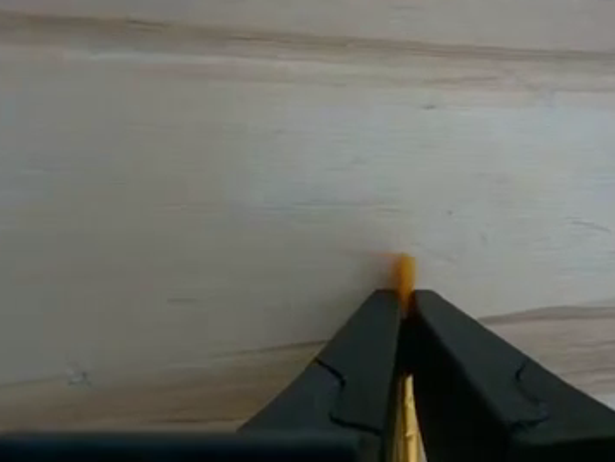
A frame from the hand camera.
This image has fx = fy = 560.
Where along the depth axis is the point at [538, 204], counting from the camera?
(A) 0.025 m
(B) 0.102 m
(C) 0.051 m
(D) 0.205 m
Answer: (B)
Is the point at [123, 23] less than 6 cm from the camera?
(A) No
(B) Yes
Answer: (A)
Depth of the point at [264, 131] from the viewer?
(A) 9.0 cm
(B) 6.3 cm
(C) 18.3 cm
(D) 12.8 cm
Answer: (A)
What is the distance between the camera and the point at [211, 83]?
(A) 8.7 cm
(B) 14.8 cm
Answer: (A)
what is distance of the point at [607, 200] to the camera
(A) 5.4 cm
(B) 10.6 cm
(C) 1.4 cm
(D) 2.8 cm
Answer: (B)
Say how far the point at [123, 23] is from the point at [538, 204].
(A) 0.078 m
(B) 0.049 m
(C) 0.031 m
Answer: (A)
